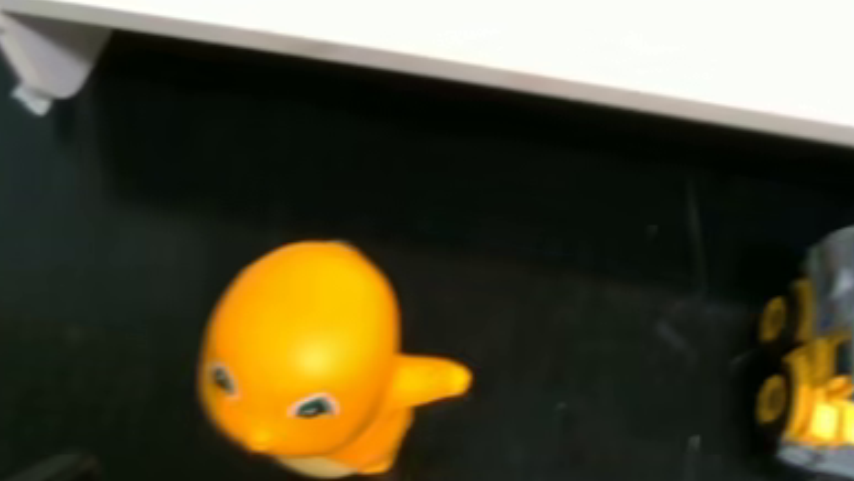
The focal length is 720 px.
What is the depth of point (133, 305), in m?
0.364
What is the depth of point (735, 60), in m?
0.315
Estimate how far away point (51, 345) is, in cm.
35.4
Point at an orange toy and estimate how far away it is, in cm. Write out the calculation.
Pixel: (312, 387)
Edges: (243, 444), (391, 292)
Apparent size = √((391 − 243)² + (444 − 292)²) = 212 px
True size ≈ 6.6 cm
Depth = focal length × true size ÷ apparent size = 720 × 6.6 ÷ 212 = 22.4 cm
